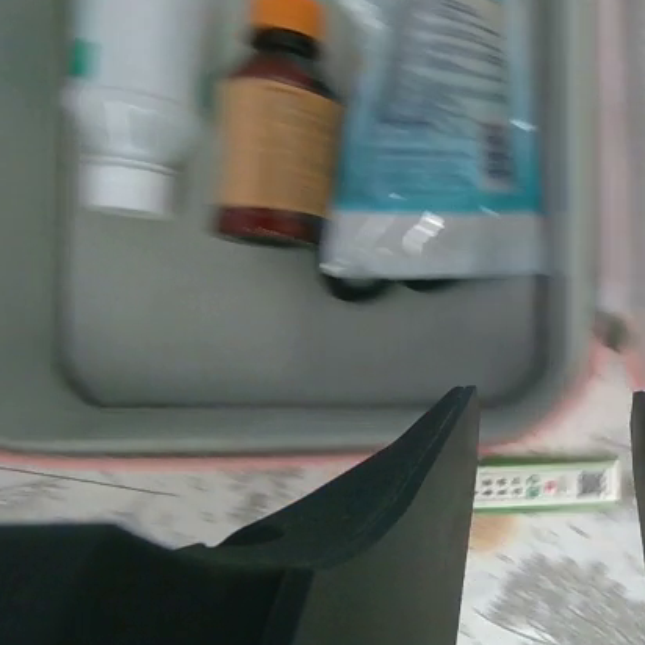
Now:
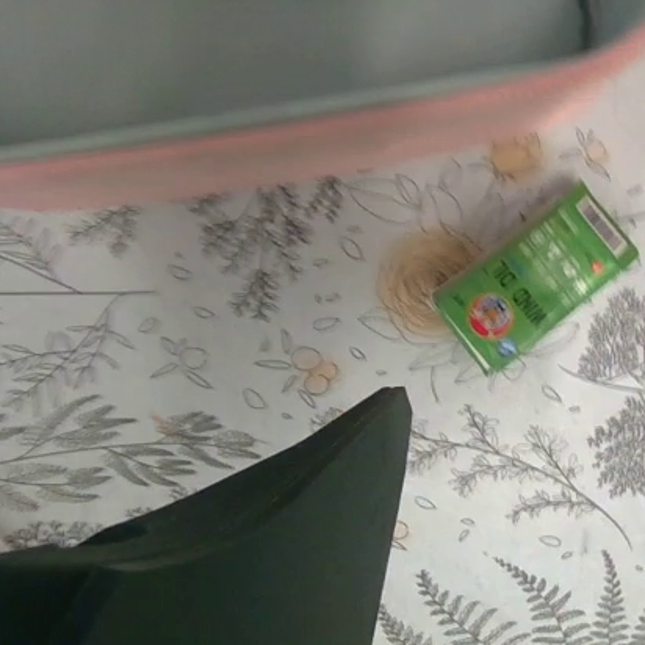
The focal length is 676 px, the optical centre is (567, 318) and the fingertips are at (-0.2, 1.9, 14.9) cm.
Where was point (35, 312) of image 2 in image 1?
[88, 495]
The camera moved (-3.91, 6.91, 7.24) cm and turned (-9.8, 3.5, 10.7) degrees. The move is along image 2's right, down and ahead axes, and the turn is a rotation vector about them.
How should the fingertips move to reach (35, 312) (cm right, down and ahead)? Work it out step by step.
Same point in image 1: (88, 495)
Lens distortion: small
Corrected for the turn = (88, 495) rotated by (9.8, -3.5, -10.7) degrees = (76, 470)
Shift in y = 470 - 312 = 158 px
Pixels from centre = 470 - 318 = 152 px
Depth = (focal length * move down - pixels from centre * move ahead) / shift = (676 * 6.91 - 152 * 7.24) / 158 = (4671.16 - 1100.48) / 158 = 3570.68 / 158 = 22.6 cm
Right of the camera ≈ -18.1 cm
Down from the camera ≈ -0.2 cm
From the fingertips = (right, down, depth) - fingertips = (-18.1, -0.2, 22.6) - (-0.2, 1.9, 14.9) = (-17.9, -2.1, 7.7) cm
Between the fingers? no
